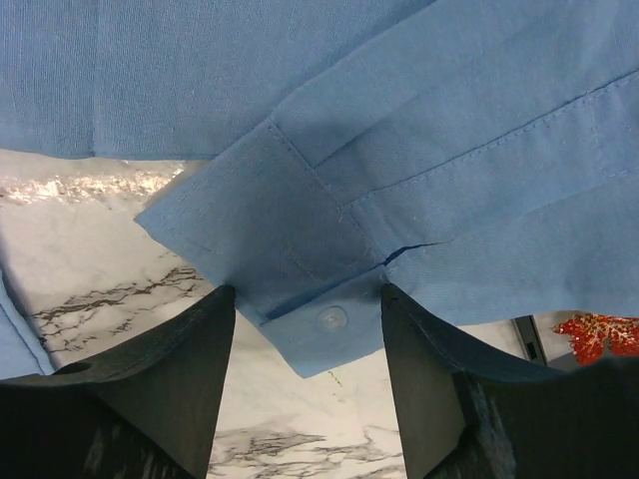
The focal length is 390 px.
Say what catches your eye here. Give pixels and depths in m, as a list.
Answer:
- brooch (596, 334): 0.166 m
- flat cuff (329, 319): 0.155 m

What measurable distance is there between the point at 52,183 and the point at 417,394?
4.90 inches

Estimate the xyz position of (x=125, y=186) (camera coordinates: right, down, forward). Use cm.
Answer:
(-6.4, -1.8, 12.6)

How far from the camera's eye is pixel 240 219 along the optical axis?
131 mm

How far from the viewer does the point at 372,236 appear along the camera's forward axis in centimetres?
14.0

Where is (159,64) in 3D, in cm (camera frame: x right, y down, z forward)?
(-4.4, -4.8, 10.5)

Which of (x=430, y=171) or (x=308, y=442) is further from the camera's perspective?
(x=308, y=442)

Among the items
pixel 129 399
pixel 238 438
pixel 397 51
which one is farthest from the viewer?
pixel 238 438

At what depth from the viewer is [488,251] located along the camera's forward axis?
145 mm

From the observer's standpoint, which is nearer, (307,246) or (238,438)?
(307,246)

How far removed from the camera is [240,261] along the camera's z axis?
14.1cm

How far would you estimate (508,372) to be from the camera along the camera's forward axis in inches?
2.58

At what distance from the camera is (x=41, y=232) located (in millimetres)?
131

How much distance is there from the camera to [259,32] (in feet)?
0.341

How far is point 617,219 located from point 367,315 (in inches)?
3.72

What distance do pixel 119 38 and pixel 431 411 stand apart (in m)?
0.117

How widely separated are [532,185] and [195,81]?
110mm

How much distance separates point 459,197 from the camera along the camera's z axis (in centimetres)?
13.2
